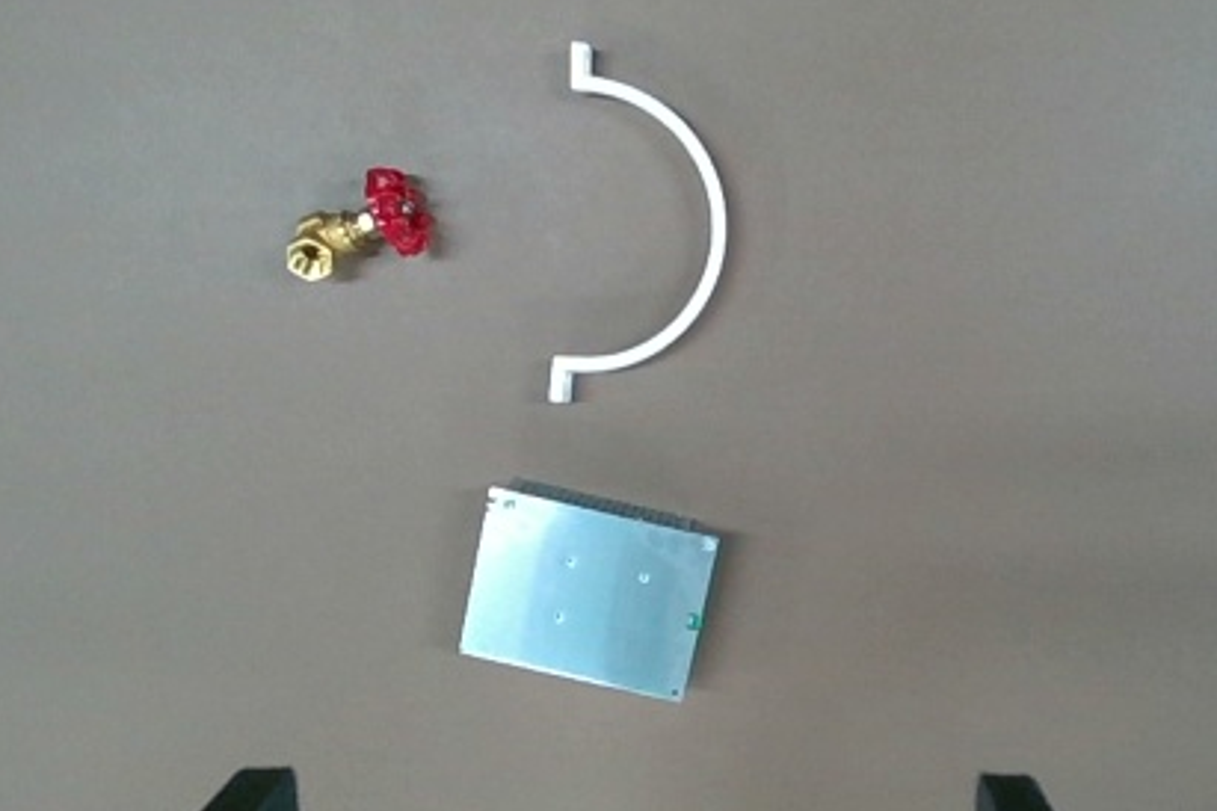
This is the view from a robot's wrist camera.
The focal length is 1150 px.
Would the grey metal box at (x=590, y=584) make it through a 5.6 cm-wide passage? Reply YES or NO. NO
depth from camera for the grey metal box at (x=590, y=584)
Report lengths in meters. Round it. approximately 0.64 m
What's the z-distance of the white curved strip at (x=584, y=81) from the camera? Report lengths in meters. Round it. approximately 0.63 m
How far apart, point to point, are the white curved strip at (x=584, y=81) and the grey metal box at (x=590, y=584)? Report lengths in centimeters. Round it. approximately 28 cm
